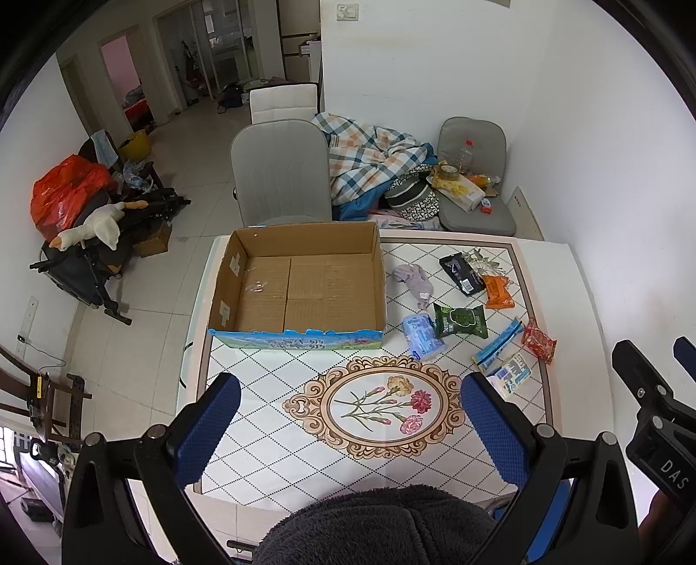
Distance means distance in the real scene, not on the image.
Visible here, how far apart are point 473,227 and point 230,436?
3.944 feet

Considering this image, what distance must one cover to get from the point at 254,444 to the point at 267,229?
18.40 inches

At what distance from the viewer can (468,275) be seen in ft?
2.025

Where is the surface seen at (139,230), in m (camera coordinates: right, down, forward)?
(-1.584, -0.488, 1.499)

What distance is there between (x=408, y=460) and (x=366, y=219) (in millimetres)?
1012

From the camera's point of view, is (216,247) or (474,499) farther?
(216,247)

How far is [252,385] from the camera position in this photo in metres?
0.514

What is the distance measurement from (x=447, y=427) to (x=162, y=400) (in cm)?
143.7

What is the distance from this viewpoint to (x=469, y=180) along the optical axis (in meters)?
1.161

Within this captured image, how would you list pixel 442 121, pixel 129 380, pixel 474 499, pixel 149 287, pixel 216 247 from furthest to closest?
1. pixel 149 287
2. pixel 129 380
3. pixel 442 121
4. pixel 216 247
5. pixel 474 499

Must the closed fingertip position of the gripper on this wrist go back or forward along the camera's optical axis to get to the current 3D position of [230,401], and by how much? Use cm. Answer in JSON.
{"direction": "back", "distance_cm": 2.9}

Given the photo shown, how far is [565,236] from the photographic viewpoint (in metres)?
0.765

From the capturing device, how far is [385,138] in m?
1.122

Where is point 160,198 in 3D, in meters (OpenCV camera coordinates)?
(-1.427, -0.728, 1.540)

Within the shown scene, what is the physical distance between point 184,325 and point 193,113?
379.2 cm

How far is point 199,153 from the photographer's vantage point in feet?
7.364

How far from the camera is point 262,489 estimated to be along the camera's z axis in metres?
0.408

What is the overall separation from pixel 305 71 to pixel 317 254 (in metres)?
3.788

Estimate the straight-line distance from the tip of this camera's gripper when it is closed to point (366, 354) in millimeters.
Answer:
427

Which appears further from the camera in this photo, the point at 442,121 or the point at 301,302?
the point at 442,121

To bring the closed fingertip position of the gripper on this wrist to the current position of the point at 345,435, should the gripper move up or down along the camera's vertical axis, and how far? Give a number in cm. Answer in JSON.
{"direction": "down", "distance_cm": 23.8}

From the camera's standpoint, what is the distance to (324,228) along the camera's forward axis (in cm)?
58.2

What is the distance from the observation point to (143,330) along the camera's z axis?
1.314 meters

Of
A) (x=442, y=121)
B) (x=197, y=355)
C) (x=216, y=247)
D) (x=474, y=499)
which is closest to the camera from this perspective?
(x=474, y=499)

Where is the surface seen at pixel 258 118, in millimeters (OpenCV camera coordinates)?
(-522, -1003, 1204)

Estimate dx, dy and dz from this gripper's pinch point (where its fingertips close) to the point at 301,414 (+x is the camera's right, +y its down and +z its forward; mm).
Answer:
(-97, 203, 357)

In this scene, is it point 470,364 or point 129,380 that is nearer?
point 470,364
